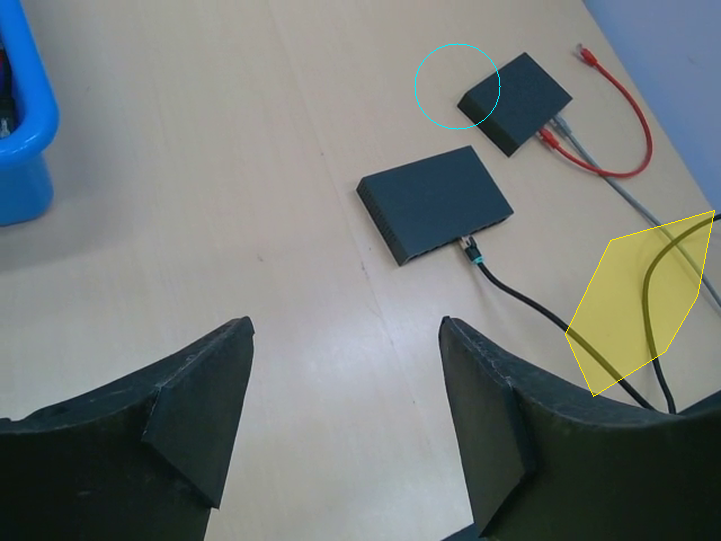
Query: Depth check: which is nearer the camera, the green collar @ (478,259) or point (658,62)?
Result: the green collar @ (478,259)
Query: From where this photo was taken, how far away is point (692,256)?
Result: roughly 617 mm
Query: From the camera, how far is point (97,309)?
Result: roughly 359 mm
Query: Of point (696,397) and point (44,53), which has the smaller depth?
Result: point (44,53)
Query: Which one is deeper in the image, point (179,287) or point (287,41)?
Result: point (287,41)
